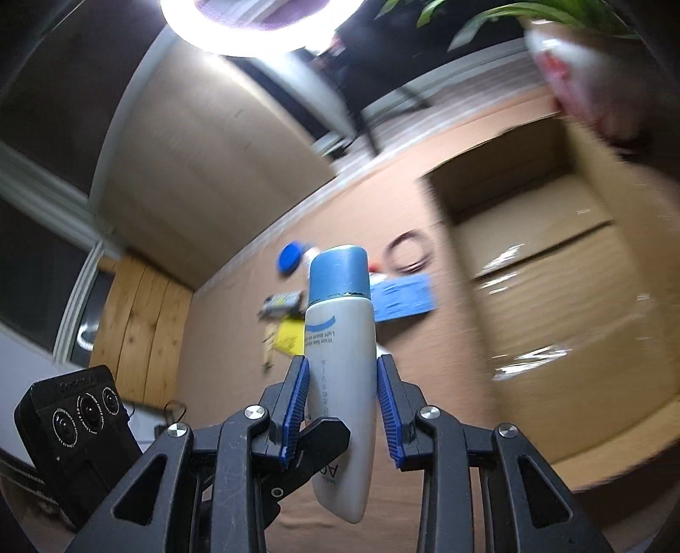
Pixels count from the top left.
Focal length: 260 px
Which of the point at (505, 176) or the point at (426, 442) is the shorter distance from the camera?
The point at (426, 442)
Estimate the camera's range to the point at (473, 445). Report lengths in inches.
2.5 inches
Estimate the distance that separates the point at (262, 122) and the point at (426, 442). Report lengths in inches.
18.3 inches
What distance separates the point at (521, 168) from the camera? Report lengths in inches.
7.3 inches
